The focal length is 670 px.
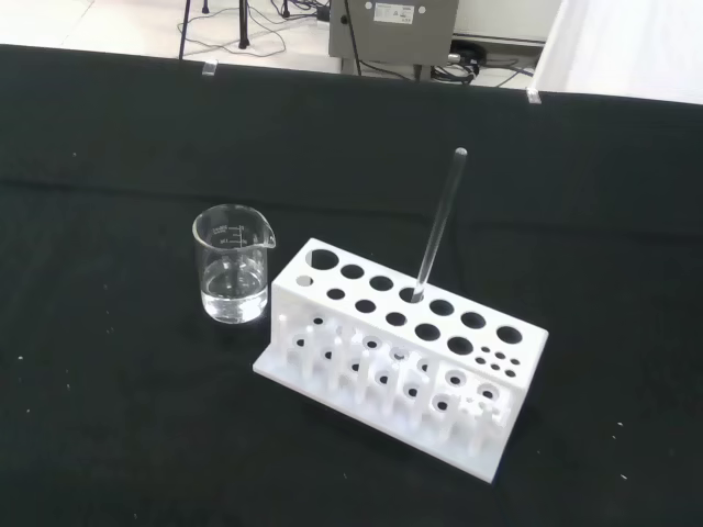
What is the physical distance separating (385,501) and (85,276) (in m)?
0.376

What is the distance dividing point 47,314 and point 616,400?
0.542 meters

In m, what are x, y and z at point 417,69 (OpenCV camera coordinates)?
(0.245, -0.757, 2.609)

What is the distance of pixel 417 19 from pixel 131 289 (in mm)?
1986

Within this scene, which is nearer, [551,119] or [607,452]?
[607,452]

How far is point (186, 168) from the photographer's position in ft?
2.735

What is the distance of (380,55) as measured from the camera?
2.468 meters

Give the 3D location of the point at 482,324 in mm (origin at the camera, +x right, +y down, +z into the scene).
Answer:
(110, 51, 575)

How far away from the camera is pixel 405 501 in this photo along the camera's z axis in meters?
0.536

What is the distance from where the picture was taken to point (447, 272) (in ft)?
2.424

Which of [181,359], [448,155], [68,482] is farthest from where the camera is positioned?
[448,155]

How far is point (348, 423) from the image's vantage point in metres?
0.585

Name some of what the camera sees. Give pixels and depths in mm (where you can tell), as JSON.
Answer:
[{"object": "clear glass rod", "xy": [438, 230]}, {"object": "white test tube rack", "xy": [401, 354], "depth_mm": 553}, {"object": "small clear beaker", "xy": [232, 267]}]

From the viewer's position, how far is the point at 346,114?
96.6cm

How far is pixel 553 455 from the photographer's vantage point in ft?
1.905

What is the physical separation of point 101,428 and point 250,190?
351 millimetres

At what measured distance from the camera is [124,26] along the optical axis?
8.921ft

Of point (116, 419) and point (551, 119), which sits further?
point (551, 119)
